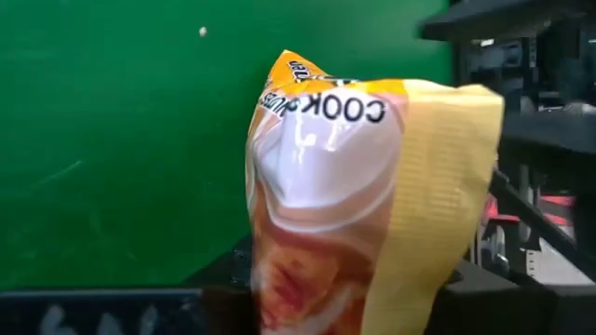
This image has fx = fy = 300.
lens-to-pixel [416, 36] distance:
12 inches
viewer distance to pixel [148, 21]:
4 inches
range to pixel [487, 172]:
2 inches
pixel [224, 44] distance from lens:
5 inches
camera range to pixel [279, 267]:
2 inches
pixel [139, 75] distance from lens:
4 inches
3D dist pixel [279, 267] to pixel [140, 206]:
3 inches
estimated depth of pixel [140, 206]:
4 inches
